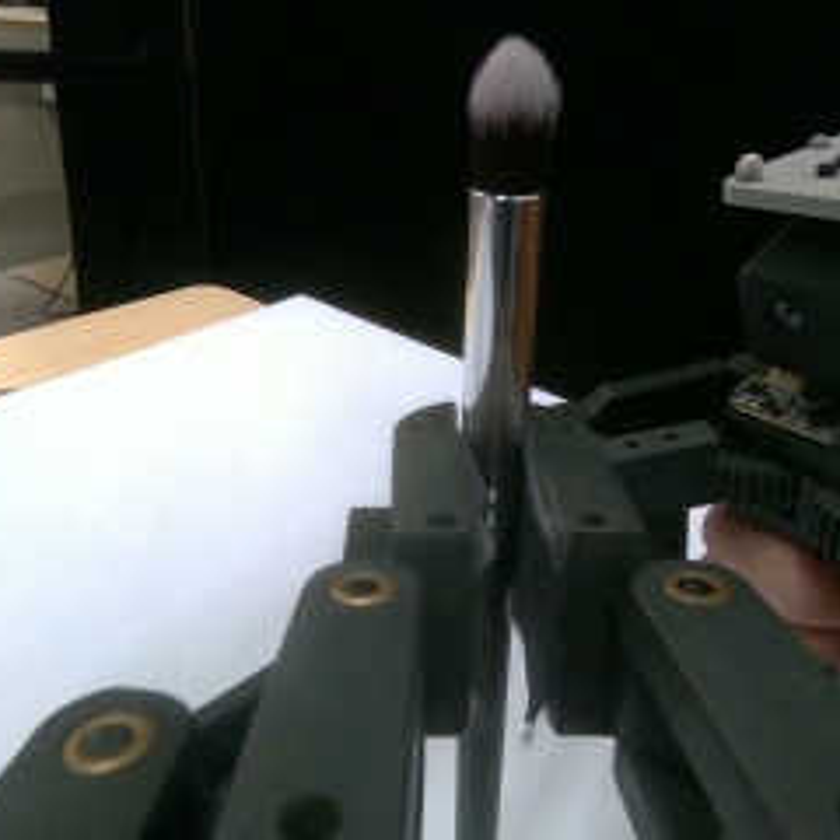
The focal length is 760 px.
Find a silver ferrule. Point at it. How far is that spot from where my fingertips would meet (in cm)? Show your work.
Where the fingertips would meet: at (479, 470), depth ~ 11.4 cm
Silver ferrule: at (502, 215), depth ~ 8.0 cm
Ahead = object depth - fingertip depth = 8.0 - 11.4 = -3.4 cm
Right of the fingertips ~ 0.0 cm
Down from the fingertips ~ -2.9 cm
Straight-line distance = sqrt(ahead**2 + right**2 + down**2) = sqrt((-3.4)**2 + 0.0**2 + (-2.9)**2) = 4.5 cm
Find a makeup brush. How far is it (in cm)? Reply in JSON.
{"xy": [512, 92], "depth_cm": 7.6}
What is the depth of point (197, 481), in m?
0.379
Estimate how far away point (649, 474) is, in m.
0.183
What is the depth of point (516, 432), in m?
0.091
